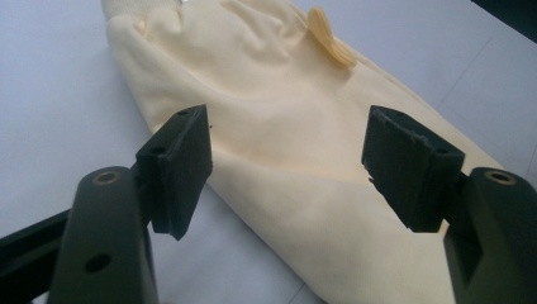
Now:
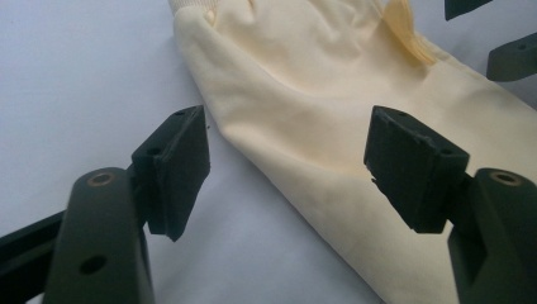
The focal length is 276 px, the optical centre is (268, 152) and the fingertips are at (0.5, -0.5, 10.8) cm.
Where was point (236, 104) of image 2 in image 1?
[165, 104]
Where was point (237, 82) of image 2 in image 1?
[164, 85]
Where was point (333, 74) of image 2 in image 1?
[261, 78]
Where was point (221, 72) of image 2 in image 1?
[149, 76]
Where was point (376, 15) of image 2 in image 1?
[302, 26]
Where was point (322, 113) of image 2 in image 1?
[253, 115]
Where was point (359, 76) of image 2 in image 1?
[287, 80]
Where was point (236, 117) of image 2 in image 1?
[164, 117]
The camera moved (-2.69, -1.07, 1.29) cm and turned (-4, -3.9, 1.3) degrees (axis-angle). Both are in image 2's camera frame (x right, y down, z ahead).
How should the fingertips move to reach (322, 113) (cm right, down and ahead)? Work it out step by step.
In image 1: (253, 115)
Lens distortion: small
Without the rotation = (253, 115) rotated by (4, 3.9, -1.3) degrees = (271, 95)
Disparity in x = 271 - 322 = -51 px
Pixels from centre = 271 - 268 = 3 px
Depth = (focal length × move right - pixels from centre × move ahead) / disparity = (276 × (-2.69) - 3 × 1.29) / (-51) = (-742.44 - 3.87) / (-51) = -746.31 / (-51) = 14.6 cm
Right of the camera = (x - centre x) × depth / focal length = (322 - 268) × 14.6 / 276 = 2.9 cm
Down from the camera = (y - centre y) × depth / focal length = (113 - 152) × 14.6 / 276 = -2.1 cm
From the fingertips = (right, down, depth) - fingertips = (2.9, -2.1, 14.6) - (0.5, -0.5, 10.8) = (2.4, -1.6, 3.8) cm
If I closed now, would that point be between the fingertips? no
